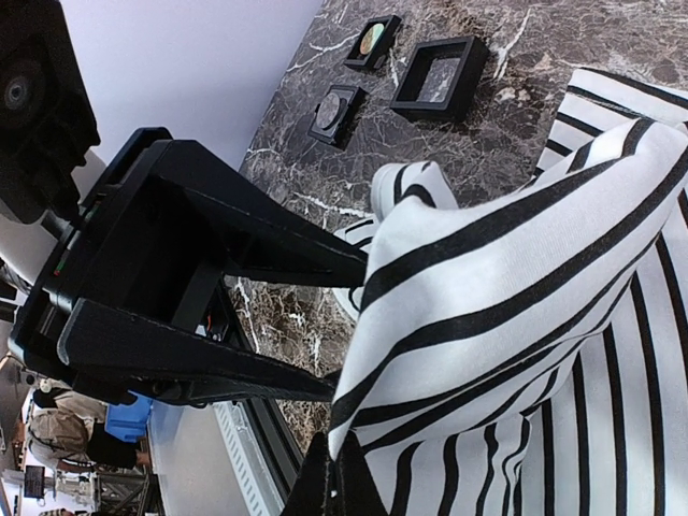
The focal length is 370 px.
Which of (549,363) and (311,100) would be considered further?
(311,100)

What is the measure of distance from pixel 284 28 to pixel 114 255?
25.27 inches

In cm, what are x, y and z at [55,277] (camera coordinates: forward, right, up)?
(10.1, -9.5, -0.7)

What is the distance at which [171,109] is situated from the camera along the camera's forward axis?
56.8 centimetres

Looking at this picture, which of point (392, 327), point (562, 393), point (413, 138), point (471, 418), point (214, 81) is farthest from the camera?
point (214, 81)

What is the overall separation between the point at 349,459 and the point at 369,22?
0.447m

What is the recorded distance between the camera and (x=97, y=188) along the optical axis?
12.1cm

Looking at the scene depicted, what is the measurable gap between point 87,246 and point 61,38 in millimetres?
67

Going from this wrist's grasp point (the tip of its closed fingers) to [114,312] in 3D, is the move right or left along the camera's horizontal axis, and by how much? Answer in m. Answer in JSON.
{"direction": "left", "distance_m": 0.063}

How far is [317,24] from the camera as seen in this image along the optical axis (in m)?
0.552

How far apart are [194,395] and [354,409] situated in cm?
7.7

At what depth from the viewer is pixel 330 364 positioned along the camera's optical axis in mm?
296

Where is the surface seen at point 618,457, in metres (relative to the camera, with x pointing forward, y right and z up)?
(0.112, 0.126, -0.088)

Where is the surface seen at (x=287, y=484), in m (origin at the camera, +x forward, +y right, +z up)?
(0.296, -0.043, -0.209)

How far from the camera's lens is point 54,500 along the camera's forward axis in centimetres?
194.3

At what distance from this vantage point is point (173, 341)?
0.306 ft

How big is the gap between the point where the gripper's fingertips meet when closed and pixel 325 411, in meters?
0.204

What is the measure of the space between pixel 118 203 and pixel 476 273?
0.370ft

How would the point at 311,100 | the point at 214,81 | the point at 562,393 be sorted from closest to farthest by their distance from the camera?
the point at 562,393, the point at 311,100, the point at 214,81

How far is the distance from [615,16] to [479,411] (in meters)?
0.245

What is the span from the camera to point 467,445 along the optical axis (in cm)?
13.0

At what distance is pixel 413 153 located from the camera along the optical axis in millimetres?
280

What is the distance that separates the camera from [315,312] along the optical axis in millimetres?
331

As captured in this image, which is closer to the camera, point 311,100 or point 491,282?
point 491,282

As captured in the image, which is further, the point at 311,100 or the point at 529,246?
the point at 311,100

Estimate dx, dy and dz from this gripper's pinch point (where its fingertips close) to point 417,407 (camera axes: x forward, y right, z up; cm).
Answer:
(0.4, 2.3, 0.9)

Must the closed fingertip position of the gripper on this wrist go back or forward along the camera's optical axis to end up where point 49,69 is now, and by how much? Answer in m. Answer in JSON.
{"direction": "back", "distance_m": 0.032}
